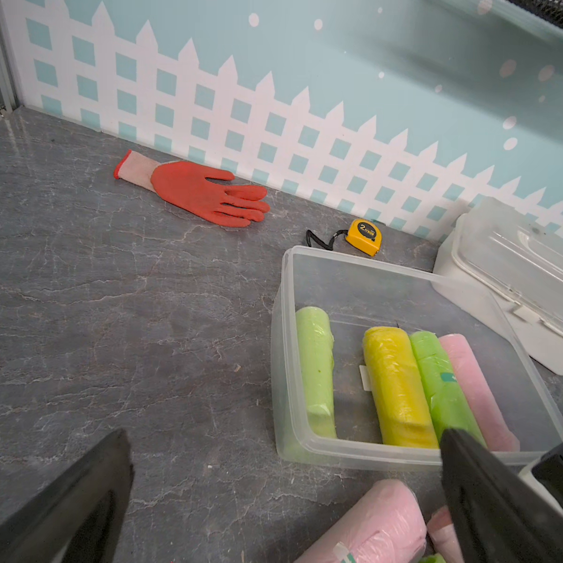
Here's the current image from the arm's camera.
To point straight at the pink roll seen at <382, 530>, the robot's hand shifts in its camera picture down.
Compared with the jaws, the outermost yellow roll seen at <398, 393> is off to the right.
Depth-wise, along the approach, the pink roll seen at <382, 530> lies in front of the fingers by 2.8 in.
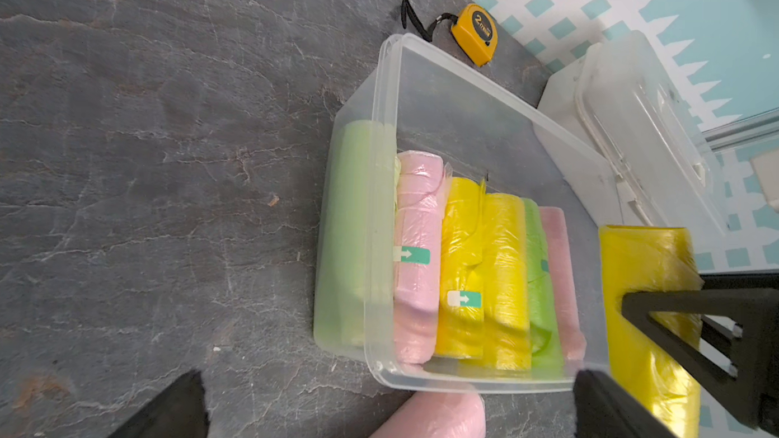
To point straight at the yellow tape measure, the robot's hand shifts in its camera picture up.
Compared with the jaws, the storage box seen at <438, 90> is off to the right.
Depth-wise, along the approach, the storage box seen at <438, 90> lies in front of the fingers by 8.3 in.
